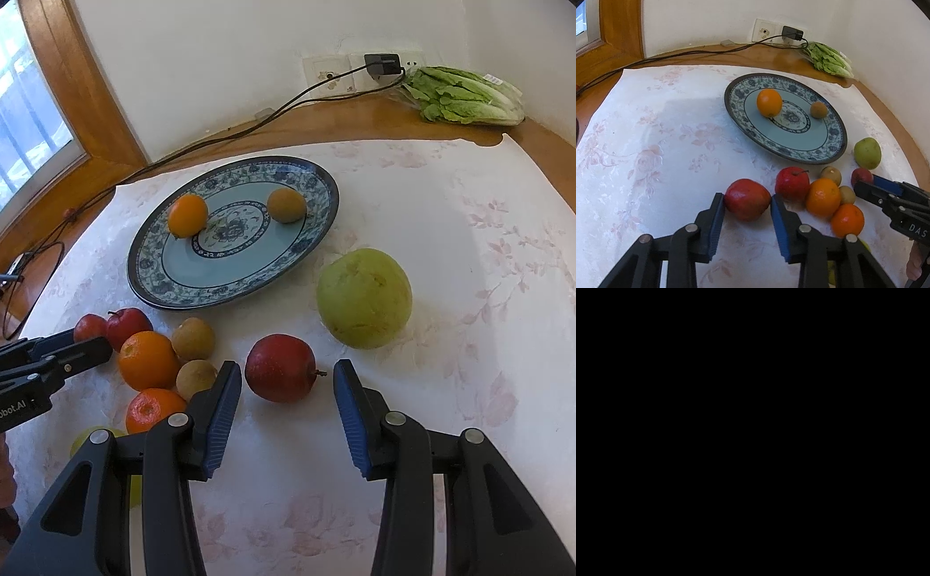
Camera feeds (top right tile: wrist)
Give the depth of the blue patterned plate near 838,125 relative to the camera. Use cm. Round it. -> 22 centimetres
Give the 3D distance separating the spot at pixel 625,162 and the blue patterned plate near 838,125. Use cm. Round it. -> 28 centimetres
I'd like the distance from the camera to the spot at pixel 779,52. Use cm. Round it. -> 44 centimetres
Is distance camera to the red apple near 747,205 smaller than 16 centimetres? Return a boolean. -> True
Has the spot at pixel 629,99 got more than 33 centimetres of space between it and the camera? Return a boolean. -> False
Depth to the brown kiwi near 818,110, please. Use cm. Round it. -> 21 centimetres
